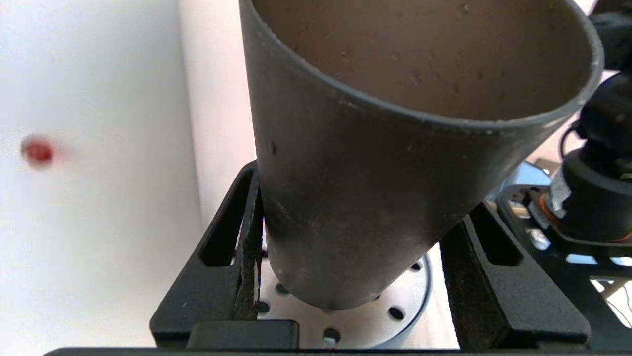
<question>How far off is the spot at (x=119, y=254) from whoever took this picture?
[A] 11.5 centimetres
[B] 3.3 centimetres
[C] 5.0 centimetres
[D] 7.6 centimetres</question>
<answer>A</answer>
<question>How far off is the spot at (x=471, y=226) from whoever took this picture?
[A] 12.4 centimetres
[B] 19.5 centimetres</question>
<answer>A</answer>
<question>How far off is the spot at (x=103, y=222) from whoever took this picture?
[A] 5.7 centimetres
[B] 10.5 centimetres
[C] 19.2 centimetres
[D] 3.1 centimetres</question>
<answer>B</answer>
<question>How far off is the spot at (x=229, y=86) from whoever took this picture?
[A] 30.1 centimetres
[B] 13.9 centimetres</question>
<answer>B</answer>
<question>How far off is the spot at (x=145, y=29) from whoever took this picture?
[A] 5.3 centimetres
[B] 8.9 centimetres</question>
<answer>B</answer>
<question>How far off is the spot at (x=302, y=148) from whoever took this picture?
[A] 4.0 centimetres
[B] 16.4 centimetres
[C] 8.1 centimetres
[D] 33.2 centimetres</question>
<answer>C</answer>
